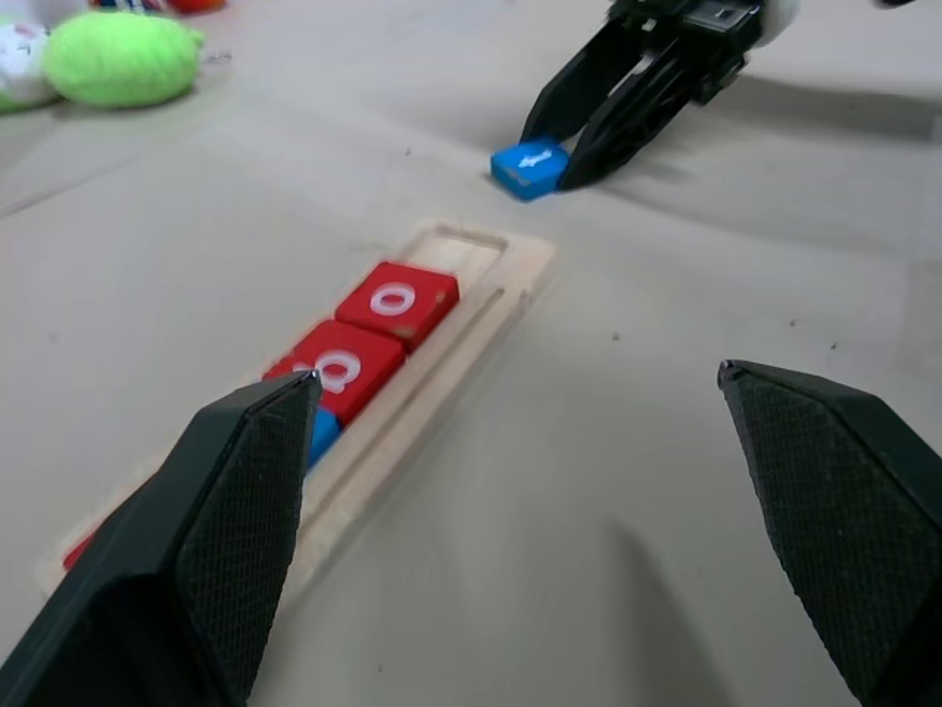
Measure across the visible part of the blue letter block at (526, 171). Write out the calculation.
True size ~ 3.1 cm
Opposite edges: (500, 181), (567, 156)
Apparent size = sqrt((567 - 500)**2 + (181 - 156)**2) = 72 px
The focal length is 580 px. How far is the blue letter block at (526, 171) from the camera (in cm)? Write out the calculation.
Distance from the camera = focal length * true size / apparent size = 580 * 3.1 / 72 = 25.0 cm
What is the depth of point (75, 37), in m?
0.339
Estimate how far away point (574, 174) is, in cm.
24.2
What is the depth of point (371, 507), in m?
0.139
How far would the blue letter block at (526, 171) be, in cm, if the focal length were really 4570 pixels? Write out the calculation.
Distance from the camera = focal length * true size / apparent size = 4570 * 3.1 / 72 = 196.8 cm
